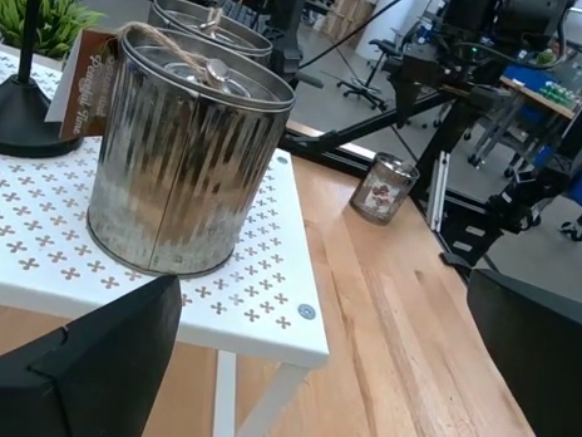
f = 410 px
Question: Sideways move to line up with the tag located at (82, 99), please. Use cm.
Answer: Maybe 9.8 cm left.

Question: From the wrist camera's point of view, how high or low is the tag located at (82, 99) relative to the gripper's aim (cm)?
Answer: Moving 4.3 cm up aligns it.

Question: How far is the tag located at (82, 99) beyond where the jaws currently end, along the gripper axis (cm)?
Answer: Approximately 8.5 cm.

